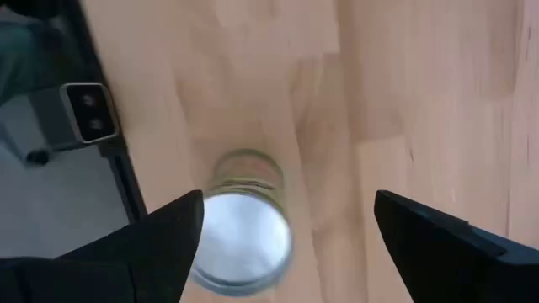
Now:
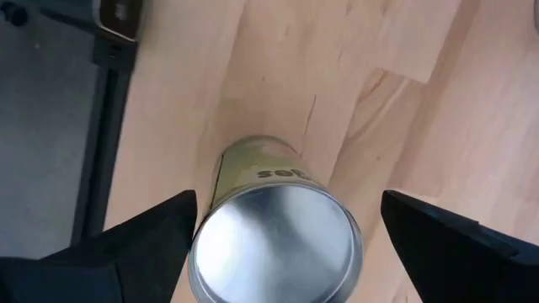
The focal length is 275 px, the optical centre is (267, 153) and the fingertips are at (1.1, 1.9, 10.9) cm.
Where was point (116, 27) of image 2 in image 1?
[99, 134]
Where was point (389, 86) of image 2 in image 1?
[308, 68]
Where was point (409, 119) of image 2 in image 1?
[341, 84]
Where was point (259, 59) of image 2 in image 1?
[203, 100]
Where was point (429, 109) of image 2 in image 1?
[354, 69]
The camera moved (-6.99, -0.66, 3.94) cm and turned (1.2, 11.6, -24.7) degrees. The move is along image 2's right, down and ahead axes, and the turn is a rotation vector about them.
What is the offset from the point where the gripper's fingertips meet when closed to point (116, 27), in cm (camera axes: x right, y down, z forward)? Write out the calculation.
In image 1: (99, 134)
Lens distortion: small
Corrected for the turn = (99, 134) rotated by (-1.2, -11.6, 24.7) degrees = (41, 45)
Disparity in x = 41 − 116 = -75 px
Pixels from centre = 41 − 267 = -226 px
Depth = (focal length × move right − pixels from centre × move ahead) / disparity = (275 × (-6.99) − (-226) × 3.94) / (-75) = (-1922.25 − (-890.44)) / (-75) = -1031.81 / (-75) = 13.8 cm
Right of the camera = (x − centre x) × depth / focal length = (116 − 267) × 13.8 / 275 = -7.6 cm
Down from the camera = (y − centre y) × depth / focal length = (27 − 153) × 13.8 / 275 = -6.3 cm
From the fingertips = (right, down, depth) − fingertips = (-7.6, -6.3, 13.8) − (1.1, 1.9, 10.9) = (-8.7, -8.2, 2.9) cm
Would the fingertips close on that exact spot? no
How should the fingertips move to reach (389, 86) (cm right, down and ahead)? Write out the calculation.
In image 1: (308, 68)
Lens distortion: small
Corrected for the turn = (308, 68) rotated by (-1.2, -11.6, 24.7) degrees = (283, 88)
Disparity in x = 283 − 389 = -106 px
Pixels from centre = 283 − 267 = 16 px
Depth = (focal length × move right − pixels from centre × move ahead) / disparity = (275 × (-6.99) − 16 × 3.94) / (-106) = (-1922.25 − 63.04) / (-106) = -1985.29 / (-106) = 18.7 cm
Right of the camera = (x − centre x) × depth / focal length = (389 − 267) × 18.7 / 275 = 8.3 cm
Down from the camera = (y − centre y) × depth / focal length = (86 − 153) × 18.7 / 275 = -4.6 cm
From the fingertips = (right, down, depth) − fingertips = (8.3, -4.6, 18.7) − (1.1, 1.9, 10.9) = (7.2, -6.5, 7.8) cm
Would the fingertips close on that exact spot? no
